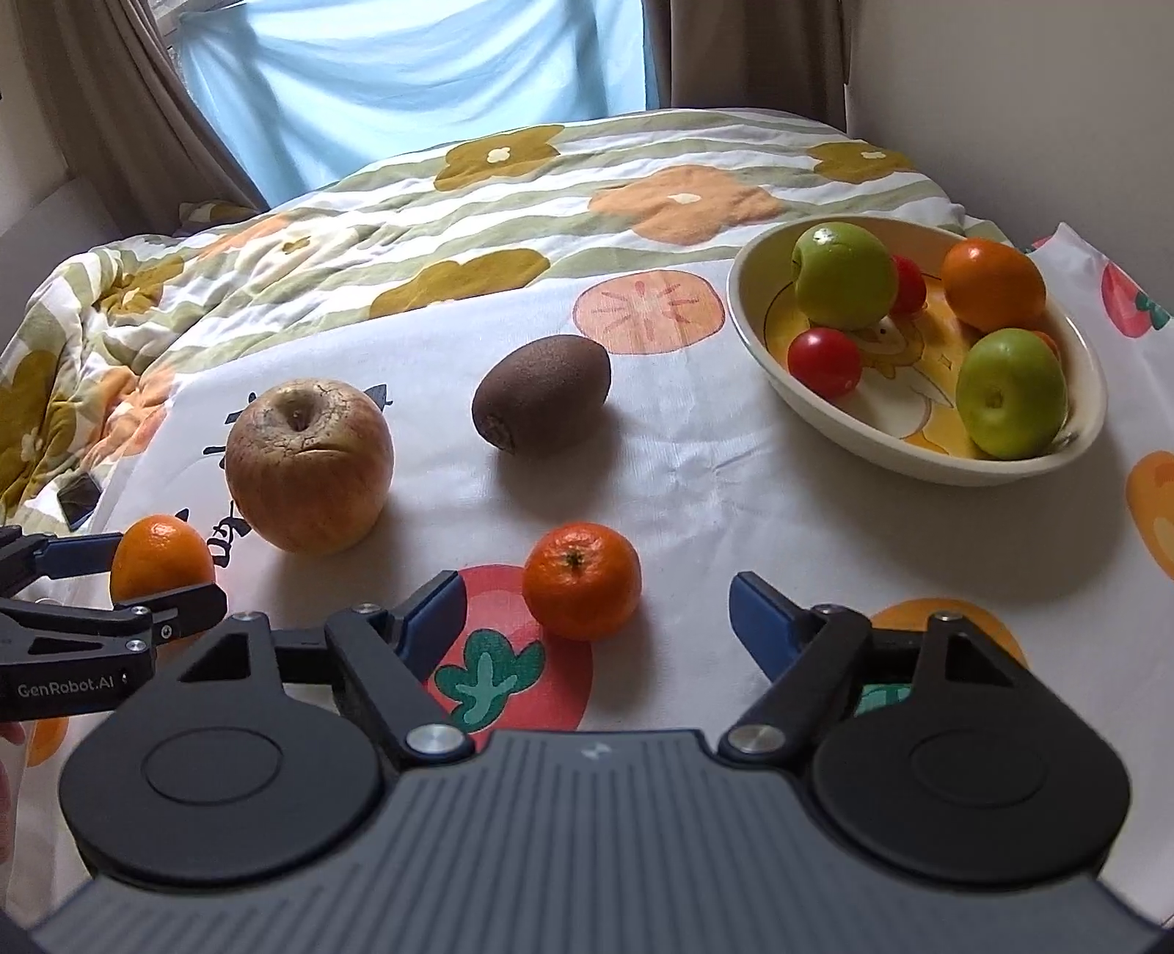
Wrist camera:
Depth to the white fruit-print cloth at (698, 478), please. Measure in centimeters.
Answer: I'd estimate 21.8 cm.
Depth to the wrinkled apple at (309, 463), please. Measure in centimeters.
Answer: I'd estimate 17.7 cm.
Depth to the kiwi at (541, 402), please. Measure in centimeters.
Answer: I'd estimate 22.0 cm.
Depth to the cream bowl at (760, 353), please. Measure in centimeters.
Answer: I'd estimate 21.0 cm.
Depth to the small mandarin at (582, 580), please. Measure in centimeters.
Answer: I'd estimate 16.5 cm.
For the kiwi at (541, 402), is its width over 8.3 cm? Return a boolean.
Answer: False
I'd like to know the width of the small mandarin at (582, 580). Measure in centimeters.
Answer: 3.9 cm wide.
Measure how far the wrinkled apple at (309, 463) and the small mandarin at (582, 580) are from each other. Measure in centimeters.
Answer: Best guess: 10.5 cm.
